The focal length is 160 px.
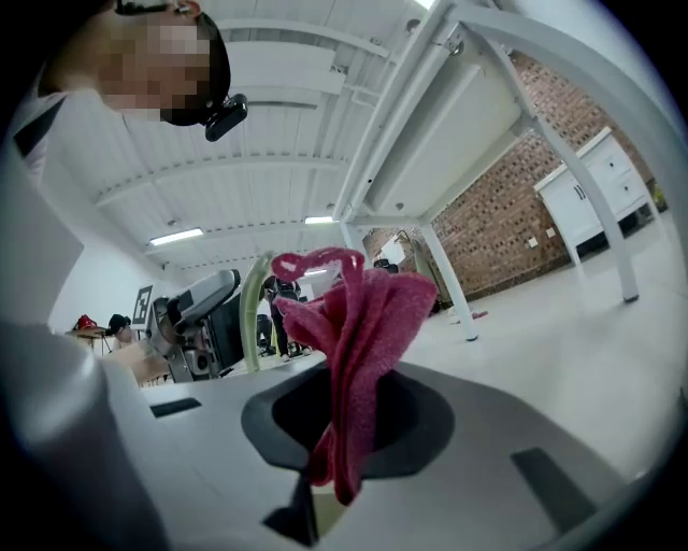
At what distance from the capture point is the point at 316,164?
229.8 cm

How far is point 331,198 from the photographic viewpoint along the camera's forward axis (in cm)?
339.9

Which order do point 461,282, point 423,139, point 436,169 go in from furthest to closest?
1. point 461,282
2. point 436,169
3. point 423,139

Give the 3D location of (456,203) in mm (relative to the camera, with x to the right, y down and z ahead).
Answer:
(1616, -1094, 2054)

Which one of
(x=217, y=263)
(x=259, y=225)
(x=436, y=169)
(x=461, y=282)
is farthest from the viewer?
(x=217, y=263)

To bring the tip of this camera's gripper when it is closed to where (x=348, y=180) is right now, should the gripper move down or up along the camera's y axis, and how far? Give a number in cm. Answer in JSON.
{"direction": "up", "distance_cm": 39.2}

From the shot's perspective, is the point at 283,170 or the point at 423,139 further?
the point at 283,170

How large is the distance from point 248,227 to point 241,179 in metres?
1.333

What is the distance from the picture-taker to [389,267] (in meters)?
2.641

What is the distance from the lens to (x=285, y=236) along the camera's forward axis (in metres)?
4.158

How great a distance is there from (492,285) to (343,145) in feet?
10.128

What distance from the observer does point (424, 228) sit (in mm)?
872

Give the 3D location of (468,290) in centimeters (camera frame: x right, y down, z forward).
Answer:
(179.1, 19.5, 211.0)

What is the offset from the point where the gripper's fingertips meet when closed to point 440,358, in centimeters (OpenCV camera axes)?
(43.8, 33.2, 55.2)

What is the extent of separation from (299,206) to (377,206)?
10.739 ft

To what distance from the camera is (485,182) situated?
1.580 meters

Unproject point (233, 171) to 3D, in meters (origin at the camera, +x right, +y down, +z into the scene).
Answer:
(-1.841, -1.693, 2.022)

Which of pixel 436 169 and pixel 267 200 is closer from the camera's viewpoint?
pixel 436 169

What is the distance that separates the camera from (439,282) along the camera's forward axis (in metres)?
2.313

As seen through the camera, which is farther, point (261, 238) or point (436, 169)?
point (261, 238)

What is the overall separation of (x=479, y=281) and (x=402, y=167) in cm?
231.2

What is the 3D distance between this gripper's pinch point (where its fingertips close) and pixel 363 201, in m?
0.574

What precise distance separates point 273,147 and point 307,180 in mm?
897

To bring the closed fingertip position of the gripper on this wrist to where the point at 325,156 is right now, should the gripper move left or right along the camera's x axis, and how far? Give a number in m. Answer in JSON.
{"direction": "left", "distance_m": 0.386}

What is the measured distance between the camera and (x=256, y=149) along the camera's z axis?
1.850 meters

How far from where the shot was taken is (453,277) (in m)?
0.771

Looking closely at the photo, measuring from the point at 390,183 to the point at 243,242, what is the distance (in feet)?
14.570
